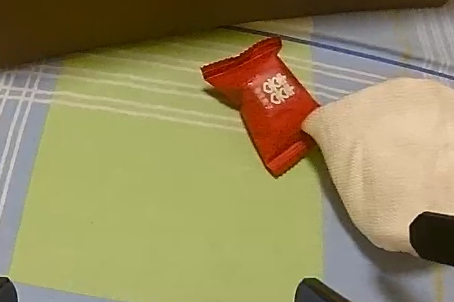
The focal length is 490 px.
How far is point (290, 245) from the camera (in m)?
0.230
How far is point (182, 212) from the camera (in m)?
0.233
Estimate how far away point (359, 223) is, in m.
0.218
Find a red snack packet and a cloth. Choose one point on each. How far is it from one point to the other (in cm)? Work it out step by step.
Red snack packet: at (257, 81), depth ≈ 24.4 cm
Cloth: at (394, 143), depth ≈ 19.9 cm
Gap across the image ≈ 6.4 cm
Depth gap = 24.4 - 19.9 = 4.5 cm
Distance = sqrt(gap across the image^2 + depth gap^2) = sqrt(6.4^2 + 4.5^2) = 7.8 cm
